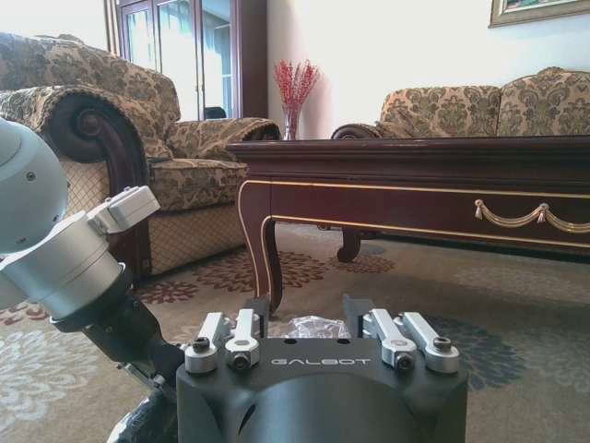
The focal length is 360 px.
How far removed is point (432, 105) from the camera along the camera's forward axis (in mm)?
2402

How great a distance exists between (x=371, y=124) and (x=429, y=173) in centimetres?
228.4

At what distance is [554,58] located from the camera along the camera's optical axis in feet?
7.537

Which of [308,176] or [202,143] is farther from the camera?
[202,143]

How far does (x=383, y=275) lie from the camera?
1469 millimetres

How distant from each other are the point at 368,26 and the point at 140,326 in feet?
10.152

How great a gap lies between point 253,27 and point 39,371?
3.015 metres

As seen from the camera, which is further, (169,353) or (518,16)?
(518,16)

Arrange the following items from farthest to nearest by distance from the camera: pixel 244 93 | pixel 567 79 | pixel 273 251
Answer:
pixel 244 93, pixel 567 79, pixel 273 251

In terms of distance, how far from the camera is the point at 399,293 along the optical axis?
1.272 metres

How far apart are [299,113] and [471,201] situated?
2.523 meters

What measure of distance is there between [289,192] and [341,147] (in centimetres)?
19.1

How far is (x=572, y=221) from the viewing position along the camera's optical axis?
2.179 feet

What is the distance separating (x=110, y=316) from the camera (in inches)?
11.14

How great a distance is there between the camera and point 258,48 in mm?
3149

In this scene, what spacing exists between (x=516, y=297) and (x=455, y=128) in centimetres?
142.4

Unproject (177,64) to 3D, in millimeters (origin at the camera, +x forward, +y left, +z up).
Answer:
(3364, 1061, 1493)

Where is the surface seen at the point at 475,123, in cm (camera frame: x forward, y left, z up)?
(228.0, -117.3, 63.8)

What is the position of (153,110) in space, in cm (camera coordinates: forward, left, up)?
(187.3, 71.5, 59.0)

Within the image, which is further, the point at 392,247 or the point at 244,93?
the point at 244,93

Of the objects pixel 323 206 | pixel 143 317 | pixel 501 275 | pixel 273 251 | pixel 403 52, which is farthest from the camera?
pixel 403 52

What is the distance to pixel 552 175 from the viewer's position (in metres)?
0.663

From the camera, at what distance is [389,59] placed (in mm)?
2787
